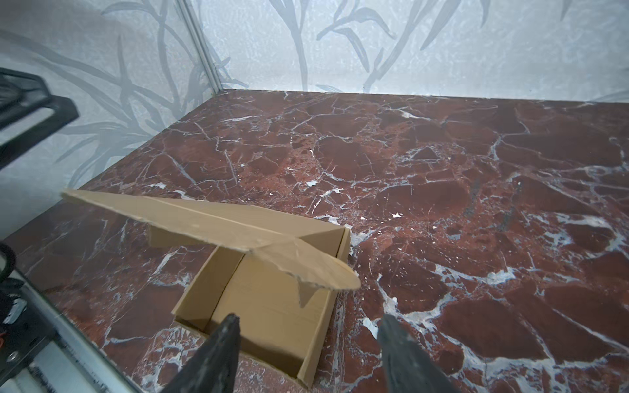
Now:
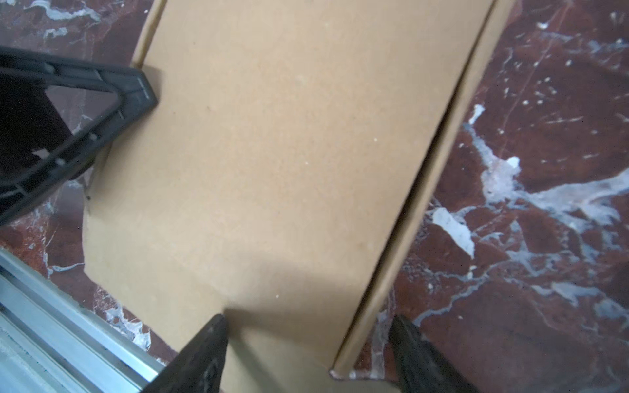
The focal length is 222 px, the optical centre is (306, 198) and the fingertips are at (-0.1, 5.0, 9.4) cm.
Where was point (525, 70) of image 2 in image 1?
[396, 263]
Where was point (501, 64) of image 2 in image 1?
[387, 260]
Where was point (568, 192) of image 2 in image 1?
[416, 315]
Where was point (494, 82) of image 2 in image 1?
[385, 266]
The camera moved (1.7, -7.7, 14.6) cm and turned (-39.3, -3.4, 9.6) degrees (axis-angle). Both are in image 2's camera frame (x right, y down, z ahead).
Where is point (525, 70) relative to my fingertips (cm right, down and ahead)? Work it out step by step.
Match in image 1: (396, 263)
Lens distortion: small
With the camera's turn undone = (396, 263) rotated by (39.3, 3.4, -9.6) degrees = (415, 84)
Parallax in x = 415 - 525 = -110 px
Pixels from centre = 415 - 306 = 109 px
Depth = (focal length * move right - pixels from centre * move ahead) / parallax = (222 * 1.7 - 109 * 14.6) / (-110) = (377.4 - 1591.4) / (-110) = -1214 / (-110) = 11.0 cm
Right of the camera: about 10.9 cm
Down from the camera: about -6.0 cm
From the fingertips = (right, down, depth) - fingertips = (10.9, -6.0, 11.0) - (-0.1, 5.0, 9.4) = (11.0, -11.0, 1.6) cm
Between the fingers? no
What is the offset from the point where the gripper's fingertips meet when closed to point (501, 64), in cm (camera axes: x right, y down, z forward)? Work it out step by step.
Match in image 1: (387, 260)
Lens distortion: small
With the camera's turn undone = (387, 260) rotated by (39.3, 3.4, -9.6) degrees = (406, 83)
Parallax in x = 406 - 501 = -95 px
Pixels from centre = 406 - 306 = 100 px
Depth = (focal length * move right - pixels from centre * move ahead) / parallax = (222 * 1.7 - 100 * 14.6) / (-95) = (377.4 - 1460) / (-95) = -1082.6 / (-95) = 11.4 cm
Right of the camera: about 10.1 cm
Down from the camera: about -6.5 cm
From the fingertips = (right, down, depth) - fingertips = (10.1, -6.5, 11.4) - (-0.1, 5.0, 9.4) = (10.2, -11.5, 2.0) cm
Between the fingers? no
